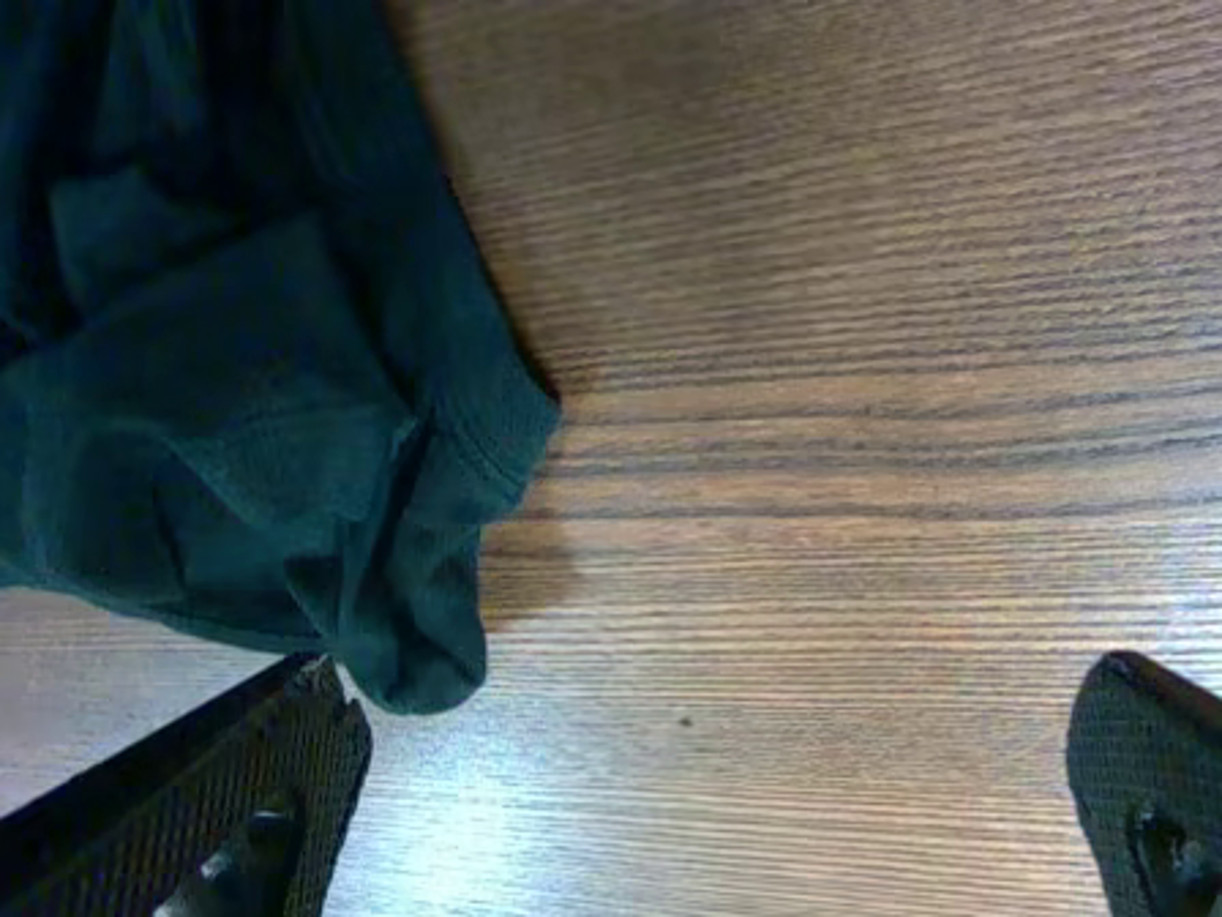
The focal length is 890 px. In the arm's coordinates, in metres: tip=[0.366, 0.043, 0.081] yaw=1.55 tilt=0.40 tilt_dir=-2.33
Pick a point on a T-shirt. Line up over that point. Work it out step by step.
T-shirt: pixel (203, 413)
Spot straight below the gripper: (850, 587)
Gap right in the picture ≈ -0.119 m
Gap up in the picture ≈ 0.037 m
Picture right, in the arm's axes = (cos(yaw), sin(yaw)) = (cos(1.55), sin(1.55)) = (0.021, 1.000)
Picture up, in the arm's axes = (-sin(yaw), cos(yaw)) = (-1.000, 0.021)
Move = gap right × picture right + gap up × picture up = -0.119 × (0.021, 1.000) + 0.037 × (-1.000, 0.021) = (-0.039, -0.118) m
Goal = tip + move = (0.366, 0.043) + (-0.039, -0.118) = (0.327, -0.075) m
Length of the move = √((-0.039)² + (-0.118)²) = 0.124 m
Lined up before the move (within 0.02 m)? 0.124 ≥ 0.02, so no
